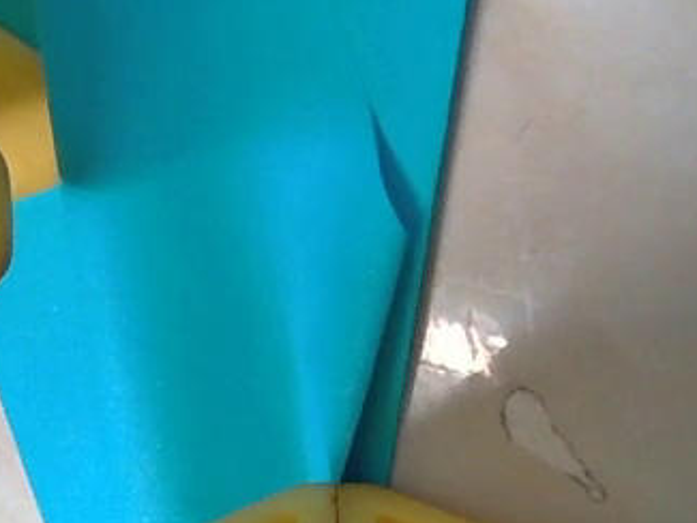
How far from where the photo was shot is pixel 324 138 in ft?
0.282

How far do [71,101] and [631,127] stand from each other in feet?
0.247

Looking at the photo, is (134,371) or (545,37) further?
(134,371)

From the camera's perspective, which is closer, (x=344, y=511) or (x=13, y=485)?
(x=344, y=511)

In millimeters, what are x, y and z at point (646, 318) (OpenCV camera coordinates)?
(25, 5, 70)

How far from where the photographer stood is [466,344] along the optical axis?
0.270 ft

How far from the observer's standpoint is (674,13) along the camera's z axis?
0.209 ft

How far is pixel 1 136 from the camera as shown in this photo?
4.49 inches

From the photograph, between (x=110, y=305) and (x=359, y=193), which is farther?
(x=110, y=305)

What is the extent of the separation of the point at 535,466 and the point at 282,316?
1.25 inches

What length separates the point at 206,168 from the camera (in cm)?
9.8

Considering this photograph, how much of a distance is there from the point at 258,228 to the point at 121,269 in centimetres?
2.8

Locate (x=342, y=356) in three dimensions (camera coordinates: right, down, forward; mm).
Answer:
(-1, 10, 90)

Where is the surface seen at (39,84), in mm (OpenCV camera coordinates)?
(-42, -24, 113)

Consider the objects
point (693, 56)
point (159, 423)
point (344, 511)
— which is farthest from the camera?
point (159, 423)

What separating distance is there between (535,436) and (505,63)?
0.034m

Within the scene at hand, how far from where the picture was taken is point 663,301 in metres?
0.069

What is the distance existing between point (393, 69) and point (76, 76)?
51 mm

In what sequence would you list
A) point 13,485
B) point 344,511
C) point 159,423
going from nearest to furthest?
1. point 344,511
2. point 159,423
3. point 13,485

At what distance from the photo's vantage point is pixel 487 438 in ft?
0.272

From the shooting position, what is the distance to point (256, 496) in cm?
10.5

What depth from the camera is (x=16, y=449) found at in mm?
147
